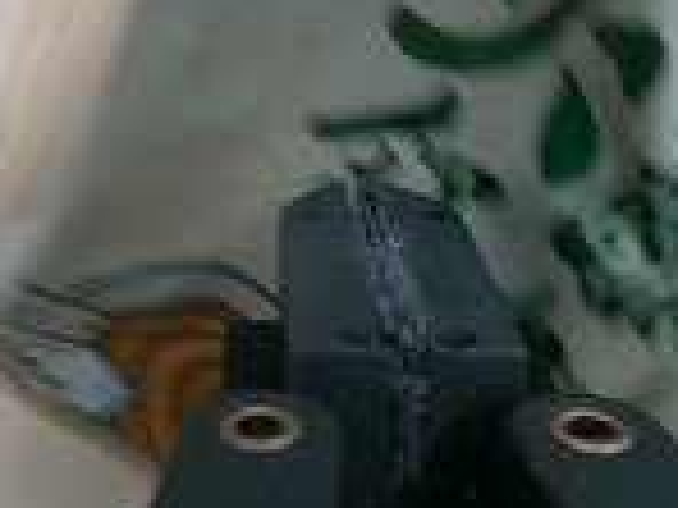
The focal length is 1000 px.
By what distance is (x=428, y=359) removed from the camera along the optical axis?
81 mm

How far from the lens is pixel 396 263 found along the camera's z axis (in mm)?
96

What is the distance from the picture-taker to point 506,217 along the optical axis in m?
0.118

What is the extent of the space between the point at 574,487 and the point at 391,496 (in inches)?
0.76

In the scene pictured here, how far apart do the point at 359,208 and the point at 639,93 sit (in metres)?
0.037

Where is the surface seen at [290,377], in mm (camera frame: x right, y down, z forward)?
(-4, 10, 81)

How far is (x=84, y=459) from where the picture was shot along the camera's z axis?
190 mm

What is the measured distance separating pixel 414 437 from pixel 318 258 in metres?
0.022

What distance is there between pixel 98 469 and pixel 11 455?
1.7 centimetres

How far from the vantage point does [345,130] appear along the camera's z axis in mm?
123

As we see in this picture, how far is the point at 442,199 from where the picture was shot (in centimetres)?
12.2

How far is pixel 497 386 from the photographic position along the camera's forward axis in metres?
0.082

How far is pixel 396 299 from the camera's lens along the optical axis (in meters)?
0.089

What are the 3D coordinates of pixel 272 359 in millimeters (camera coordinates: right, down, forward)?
(-6, 10, 94)

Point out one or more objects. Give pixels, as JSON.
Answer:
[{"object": "printed bag", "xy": [584, 116]}]
